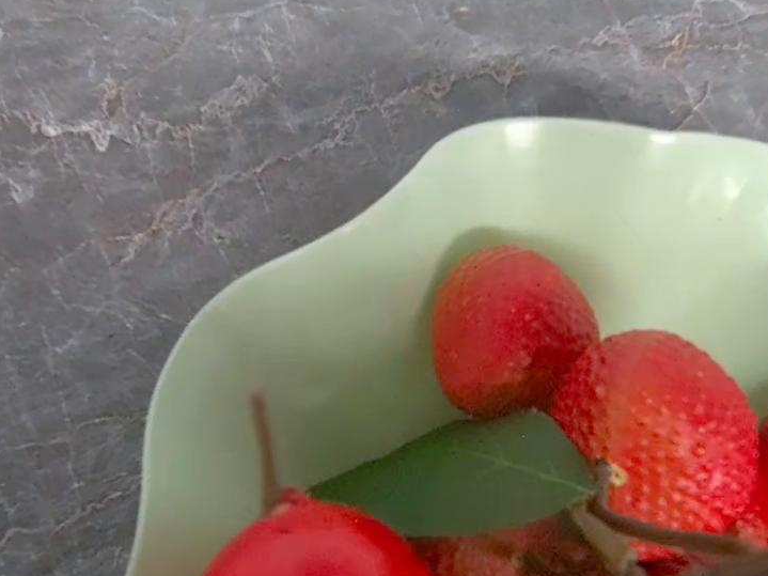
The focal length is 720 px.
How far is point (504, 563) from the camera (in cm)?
14.5
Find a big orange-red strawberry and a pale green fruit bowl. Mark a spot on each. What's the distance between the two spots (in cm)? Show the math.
Big orange-red strawberry: at (513, 318), depth ≈ 14.5 cm
Pale green fruit bowl: at (711, 238), depth ≈ 17.4 cm
Gap across the image ≈ 5.6 cm
Depth gap = 17.4 − 14.5 = 2.9 cm
Distance = √(gap across the image² + depth gap²) = √(5.6² + 2.9²) = 6.3 cm
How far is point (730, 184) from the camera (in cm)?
16.9
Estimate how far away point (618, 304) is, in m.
0.18
